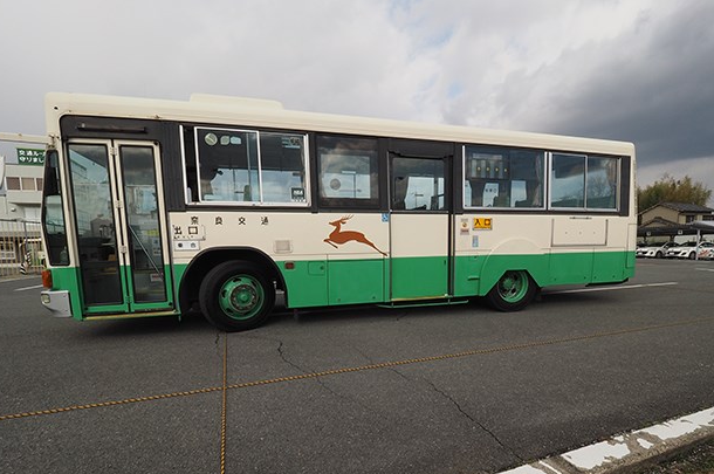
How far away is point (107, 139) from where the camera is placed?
5.19 metres

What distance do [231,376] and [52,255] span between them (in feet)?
10.8

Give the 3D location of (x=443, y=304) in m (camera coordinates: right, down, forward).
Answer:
(1.76, 1.38, 6.99)

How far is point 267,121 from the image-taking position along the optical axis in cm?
553

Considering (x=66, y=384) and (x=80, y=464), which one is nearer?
(x=80, y=464)

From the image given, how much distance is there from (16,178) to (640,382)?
52.1 metres

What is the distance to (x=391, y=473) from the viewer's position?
2.17m

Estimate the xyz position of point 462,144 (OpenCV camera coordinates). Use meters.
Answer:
(1.89, -1.61, 6.28)

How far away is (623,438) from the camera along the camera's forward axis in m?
2.38

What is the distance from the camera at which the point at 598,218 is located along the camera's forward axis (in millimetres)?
6886

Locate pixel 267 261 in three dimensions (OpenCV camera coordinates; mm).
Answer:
(-1360, 401, 5618)

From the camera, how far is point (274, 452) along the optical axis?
2.46m

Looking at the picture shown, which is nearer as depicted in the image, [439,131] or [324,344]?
[324,344]

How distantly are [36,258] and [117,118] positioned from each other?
20.6 m

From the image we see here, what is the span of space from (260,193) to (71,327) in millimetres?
4023

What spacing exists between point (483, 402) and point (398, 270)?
3.19 meters

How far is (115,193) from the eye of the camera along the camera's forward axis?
17.1ft

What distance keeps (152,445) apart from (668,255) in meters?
41.5

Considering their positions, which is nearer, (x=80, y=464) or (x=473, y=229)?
(x=80, y=464)

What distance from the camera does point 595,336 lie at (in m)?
4.94

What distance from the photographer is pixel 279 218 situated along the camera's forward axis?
5598mm

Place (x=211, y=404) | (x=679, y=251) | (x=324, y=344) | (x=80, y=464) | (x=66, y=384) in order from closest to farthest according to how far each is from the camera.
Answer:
(x=80, y=464)
(x=211, y=404)
(x=66, y=384)
(x=324, y=344)
(x=679, y=251)

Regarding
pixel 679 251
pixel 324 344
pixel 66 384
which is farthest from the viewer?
pixel 679 251
